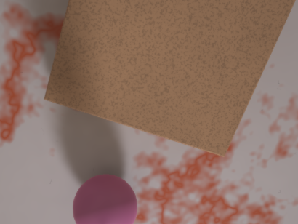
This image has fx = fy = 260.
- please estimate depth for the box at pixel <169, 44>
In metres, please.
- 0.134 m.
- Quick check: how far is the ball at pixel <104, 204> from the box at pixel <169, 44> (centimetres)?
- 9.1 cm.
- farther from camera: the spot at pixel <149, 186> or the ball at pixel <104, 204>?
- The spot at pixel <149, 186>.
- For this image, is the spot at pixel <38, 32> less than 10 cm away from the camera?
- Nope.
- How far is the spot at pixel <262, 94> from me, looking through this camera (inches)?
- 6.8 in.
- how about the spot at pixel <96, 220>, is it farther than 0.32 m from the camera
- Nope.
